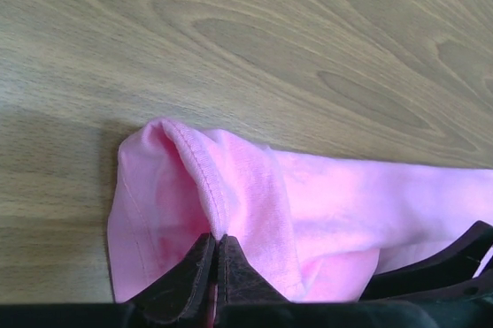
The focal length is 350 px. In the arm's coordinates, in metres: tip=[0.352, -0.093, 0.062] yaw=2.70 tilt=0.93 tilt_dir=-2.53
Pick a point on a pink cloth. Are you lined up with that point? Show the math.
Pink cloth: pixel (319, 224)
Spot straight below the gripper: (171, 223)
Error right in the picture: about 0.097 m
Error up in the picture: about -0.008 m
Picture right, in the arm's axes = (cos(yaw), sin(yaw)) = (cos(2.70), sin(2.70)) = (-0.904, 0.427)
Picture up, in the arm's axes = (-sin(yaw), cos(yaw)) = (-0.427, -0.904)
Move = error right * picture right + error up * picture up = 0.097 * (-0.904, 0.427) + (-0.008) * (-0.427, -0.904) = (-0.084, 0.049) m
Target = tip + move = (0.352, -0.093) + (-0.084, 0.049) = (0.268, -0.044) m
Length of the move = sqrt((-0.084)^2 + 0.049^2) = 0.097 m
Lined up (within 0.02 m)? 0.097 >= 0.02, so no
